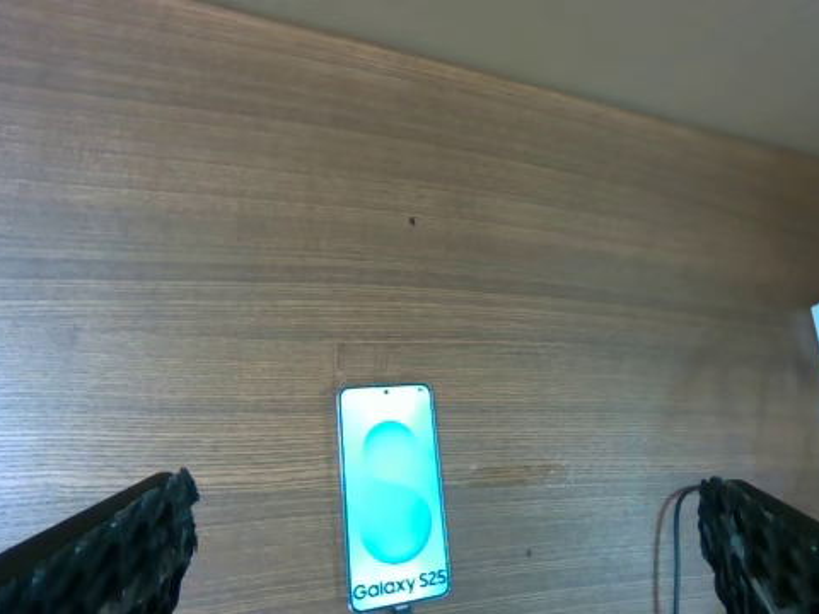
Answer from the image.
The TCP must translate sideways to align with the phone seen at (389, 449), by 46 millimeters left.
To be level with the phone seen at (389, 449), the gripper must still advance 233 millimeters.
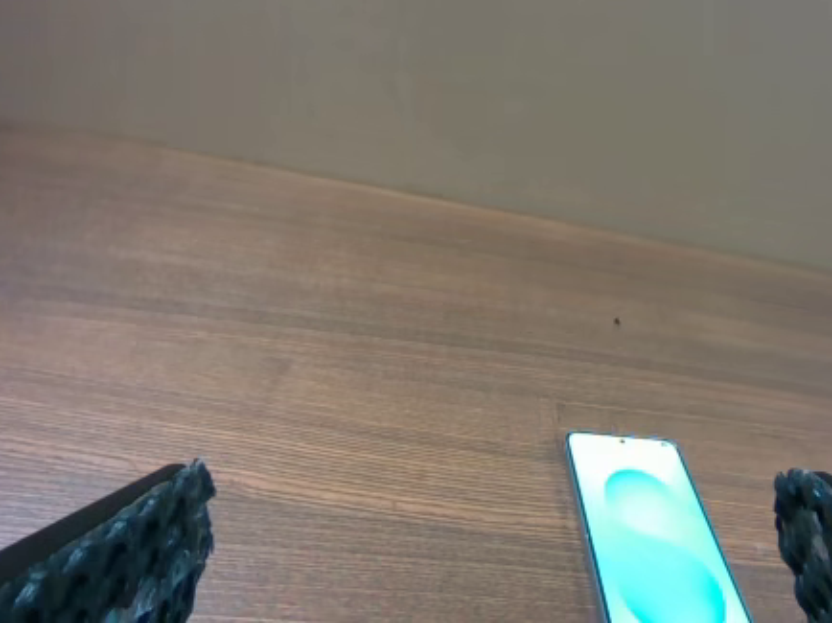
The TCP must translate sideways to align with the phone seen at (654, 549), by 72 millimeters right.
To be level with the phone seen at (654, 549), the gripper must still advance 139 millimeters.
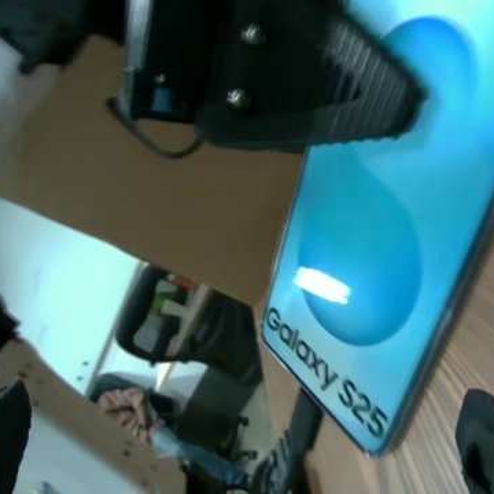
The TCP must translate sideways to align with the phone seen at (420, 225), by 43 millimeters right.
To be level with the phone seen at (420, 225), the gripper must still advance 30 millimeters.
